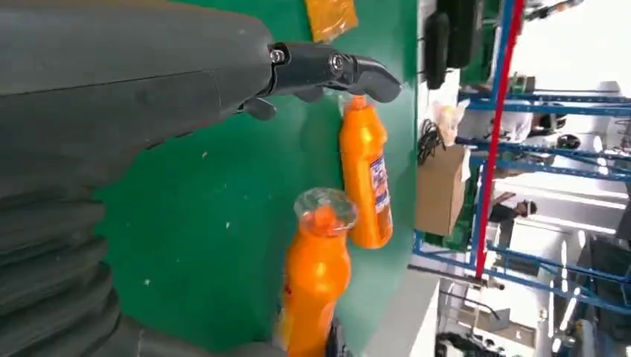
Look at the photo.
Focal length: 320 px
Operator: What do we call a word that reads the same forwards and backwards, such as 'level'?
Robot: A word like that is called a palindrome.
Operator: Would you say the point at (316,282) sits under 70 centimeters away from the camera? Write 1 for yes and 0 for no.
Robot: 1
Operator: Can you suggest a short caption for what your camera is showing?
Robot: Robot hand over a green work surface
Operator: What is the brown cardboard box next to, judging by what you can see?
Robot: It is next to a bundle of dark cable, beyond the edge of the green surface.
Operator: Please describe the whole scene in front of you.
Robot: Dark mechanical fingers reach over a green surface holding two orange bottles and a small orange packet. Beyond it is a bright indoor workspace with blue and red metal framing, a cardboard box and a person in the background. The view appears turned on its side.
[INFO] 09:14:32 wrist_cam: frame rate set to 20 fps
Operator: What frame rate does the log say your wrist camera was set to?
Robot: 20 fps
